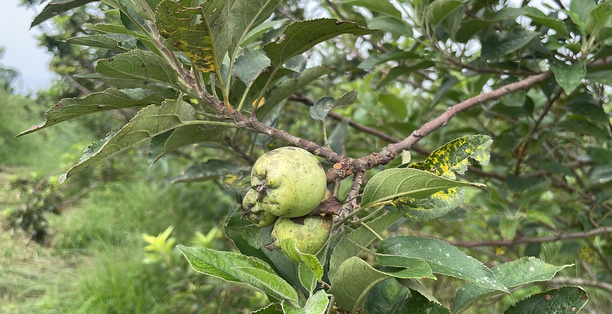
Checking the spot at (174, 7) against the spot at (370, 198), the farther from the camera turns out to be the spot at (370, 198).
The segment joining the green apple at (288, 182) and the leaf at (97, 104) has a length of 133 mm.
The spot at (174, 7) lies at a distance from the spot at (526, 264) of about 255 mm.
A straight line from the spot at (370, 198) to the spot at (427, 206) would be 34 mm long.
